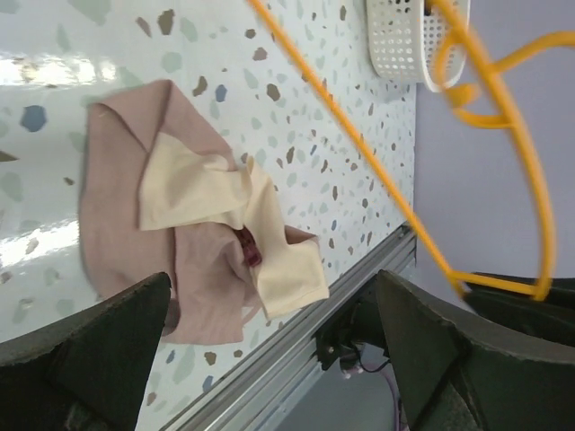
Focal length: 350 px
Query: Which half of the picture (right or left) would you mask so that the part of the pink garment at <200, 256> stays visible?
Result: Right
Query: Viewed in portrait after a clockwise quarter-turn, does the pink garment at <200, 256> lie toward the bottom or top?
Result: Top
